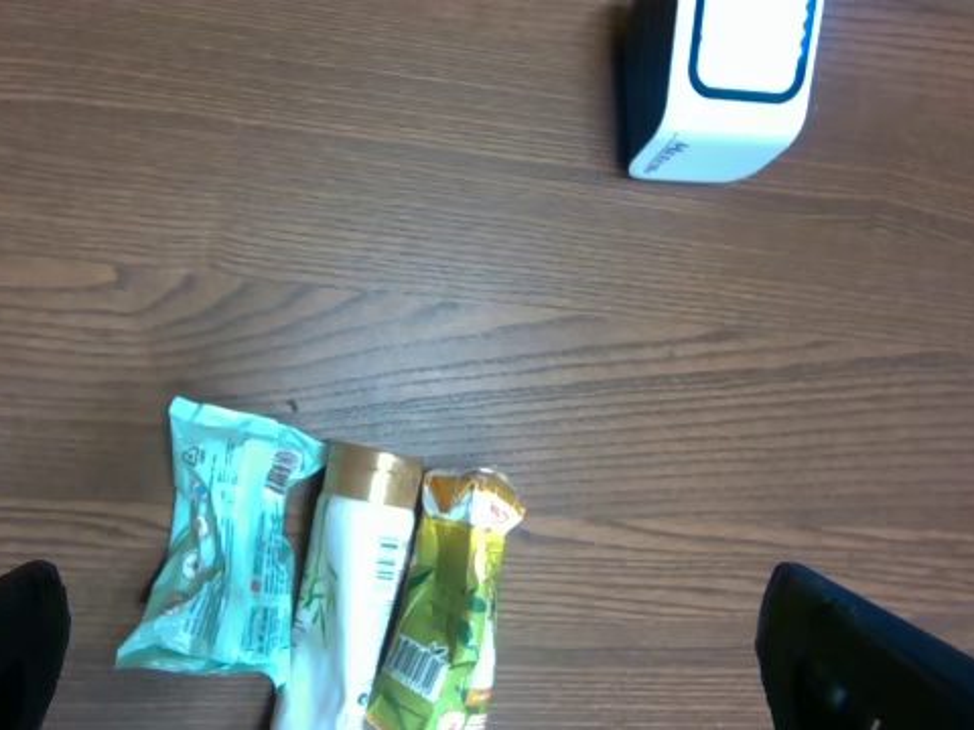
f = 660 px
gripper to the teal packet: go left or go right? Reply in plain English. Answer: Left, judging by the image.
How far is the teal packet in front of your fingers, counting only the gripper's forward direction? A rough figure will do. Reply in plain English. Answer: 194 millimeters in the pointing direction.
